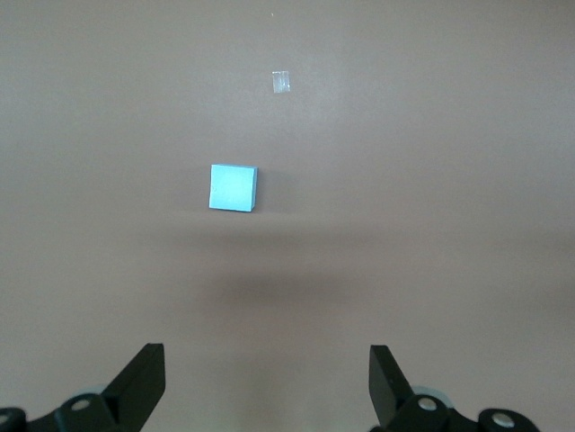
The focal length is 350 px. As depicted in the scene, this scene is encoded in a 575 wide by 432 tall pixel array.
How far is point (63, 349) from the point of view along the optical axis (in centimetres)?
59.2

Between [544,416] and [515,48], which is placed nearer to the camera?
[515,48]

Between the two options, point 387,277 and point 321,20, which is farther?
point 387,277

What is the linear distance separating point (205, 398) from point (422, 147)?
1.838ft

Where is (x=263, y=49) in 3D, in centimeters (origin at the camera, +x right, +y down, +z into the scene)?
(-3.9, -25.0, 50.8)

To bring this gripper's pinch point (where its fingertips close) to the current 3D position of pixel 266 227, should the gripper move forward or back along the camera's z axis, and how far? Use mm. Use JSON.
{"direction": "forward", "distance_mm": 392}

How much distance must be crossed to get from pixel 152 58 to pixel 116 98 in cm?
8.1

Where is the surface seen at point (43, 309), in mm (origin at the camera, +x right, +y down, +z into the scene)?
(-414, 149, 579)

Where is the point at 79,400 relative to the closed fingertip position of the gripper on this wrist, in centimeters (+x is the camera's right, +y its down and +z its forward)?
(-5.3, -0.8, -6.0)

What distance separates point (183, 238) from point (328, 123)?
0.29m

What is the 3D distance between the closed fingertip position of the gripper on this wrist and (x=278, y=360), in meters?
0.47

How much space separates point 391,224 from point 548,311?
12.45 inches

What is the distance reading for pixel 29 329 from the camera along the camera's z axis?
0.58 meters

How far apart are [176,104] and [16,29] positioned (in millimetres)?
246

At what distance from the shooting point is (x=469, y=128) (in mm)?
531

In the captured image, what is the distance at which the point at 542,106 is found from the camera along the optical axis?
526mm

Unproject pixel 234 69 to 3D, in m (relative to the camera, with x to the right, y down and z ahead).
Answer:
(-0.082, -0.222, 0.513)

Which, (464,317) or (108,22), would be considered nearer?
(108,22)

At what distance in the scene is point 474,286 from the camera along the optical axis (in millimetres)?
577

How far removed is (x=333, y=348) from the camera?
0.60m

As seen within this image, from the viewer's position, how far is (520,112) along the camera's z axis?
0.53m

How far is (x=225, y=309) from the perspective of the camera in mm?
581

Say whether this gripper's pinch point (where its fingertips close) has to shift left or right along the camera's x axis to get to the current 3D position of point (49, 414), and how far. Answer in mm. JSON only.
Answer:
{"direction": "left", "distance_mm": 63}

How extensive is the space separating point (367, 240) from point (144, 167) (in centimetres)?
36.9

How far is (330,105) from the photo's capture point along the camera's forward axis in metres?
0.52
